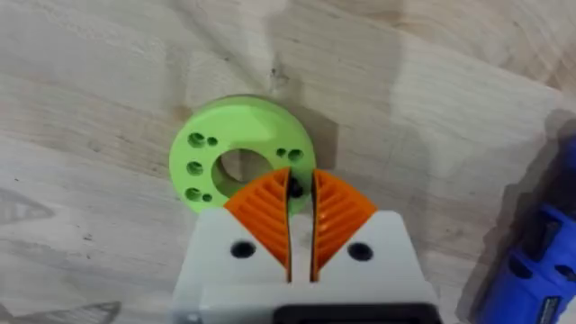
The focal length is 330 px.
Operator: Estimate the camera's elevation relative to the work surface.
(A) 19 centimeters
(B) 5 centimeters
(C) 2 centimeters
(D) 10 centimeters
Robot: A
